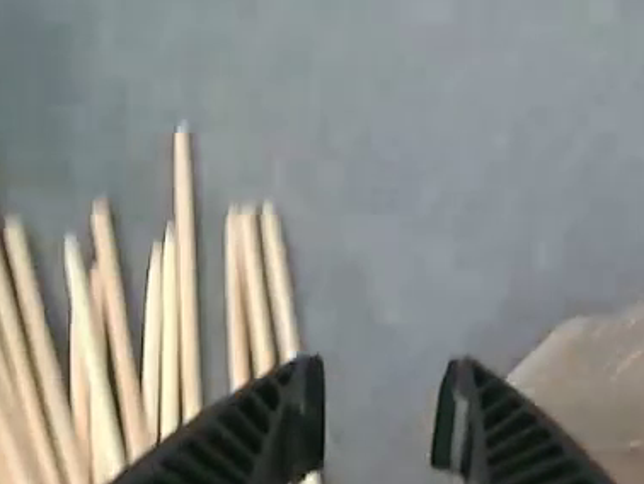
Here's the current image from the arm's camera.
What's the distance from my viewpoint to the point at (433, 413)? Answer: 27.1 cm
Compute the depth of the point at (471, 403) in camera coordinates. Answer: 11.3 cm
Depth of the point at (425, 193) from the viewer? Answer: 29.2 cm
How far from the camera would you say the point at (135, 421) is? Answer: 26.5 cm
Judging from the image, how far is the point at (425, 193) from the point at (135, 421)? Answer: 13.1 cm
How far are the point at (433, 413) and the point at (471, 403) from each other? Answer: 16.3 cm
